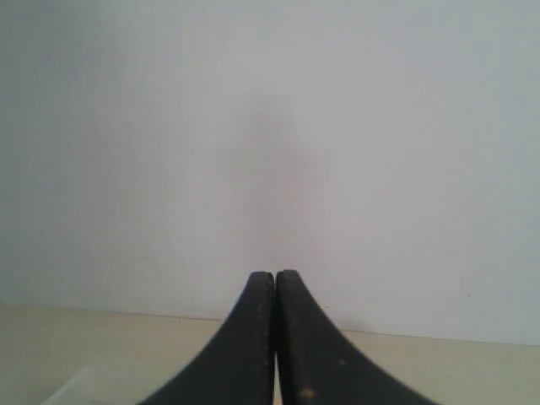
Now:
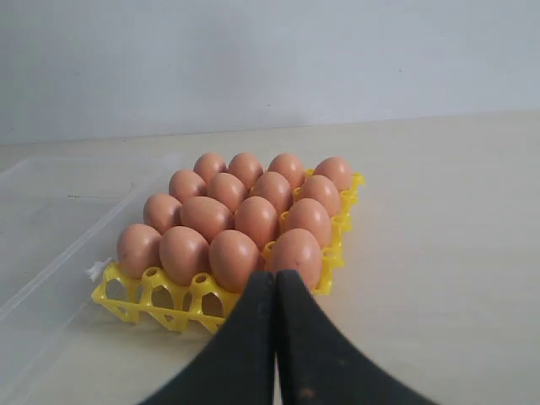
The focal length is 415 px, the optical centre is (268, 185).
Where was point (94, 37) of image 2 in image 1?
[169, 228]
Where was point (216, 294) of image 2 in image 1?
out of view
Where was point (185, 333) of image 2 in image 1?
out of view
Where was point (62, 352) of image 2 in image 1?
out of view
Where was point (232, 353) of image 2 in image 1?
on the gripper
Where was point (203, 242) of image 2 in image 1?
out of view
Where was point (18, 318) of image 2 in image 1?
out of view
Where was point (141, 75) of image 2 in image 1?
[207, 264]
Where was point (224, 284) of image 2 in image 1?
out of view
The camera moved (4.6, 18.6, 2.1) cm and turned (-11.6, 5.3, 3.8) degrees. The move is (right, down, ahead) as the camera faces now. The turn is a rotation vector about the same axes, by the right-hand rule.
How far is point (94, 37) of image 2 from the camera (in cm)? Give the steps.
Same point in image 1: (169, 228)
Lens distortion: small
Without the rotation = (169, 228) rotated by (11.6, -5.3, -3.8) degrees = (128, 152)
Disparity in y = 152 − 37 = 115 px
Pixels from centre = 152 − 185 = -33 px
Depth = (focal length × move down − pixels from centre × move ahead) / disparity = (415 × 18.6 − (-33) × 2.1) / 115 = (7719 − (-69.3)) / 115 = 7788.3 / 115 = 67.7 cm
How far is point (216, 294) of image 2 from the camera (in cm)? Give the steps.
Same point in image 1: out of view, so can't triangulate
Estimated depth ≈ 33.8 cm
